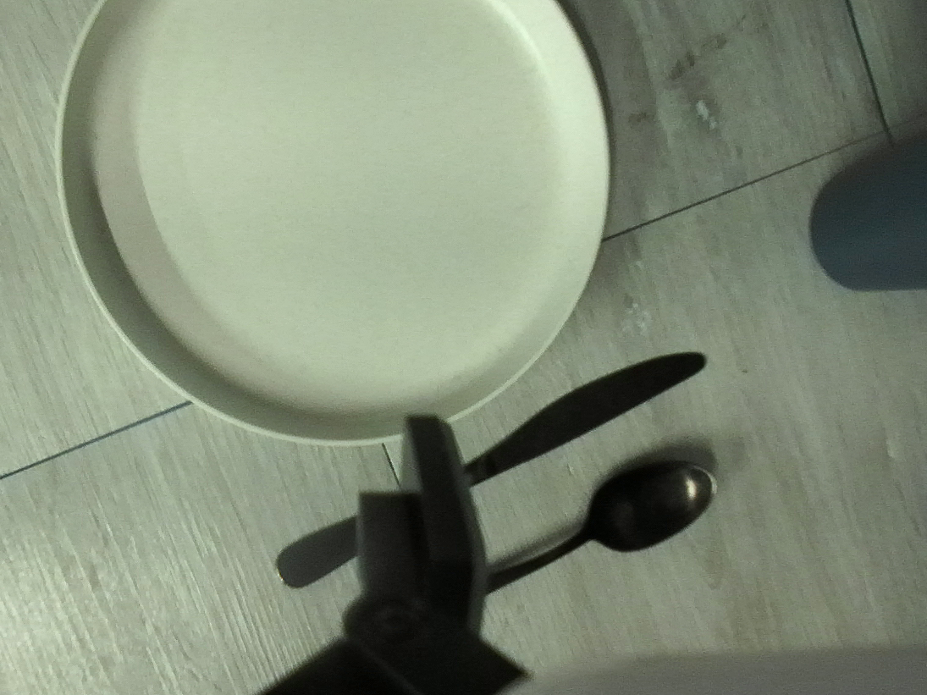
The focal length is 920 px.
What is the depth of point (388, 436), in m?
0.422
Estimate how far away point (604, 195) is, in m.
0.431
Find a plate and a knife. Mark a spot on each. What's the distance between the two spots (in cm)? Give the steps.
Plate: pixel (347, 202), depth ≈ 43.6 cm
Knife: pixel (551, 424), depth ≈ 45.8 cm
Gap across the image ≈ 14.7 cm
Depth gap = 45.8 - 43.6 = 2.2 cm
Straight-line distance = √(gap across the image² + depth gap²) = √(14.7² + 2.2²) = 14.9 cm
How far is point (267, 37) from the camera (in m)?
0.426
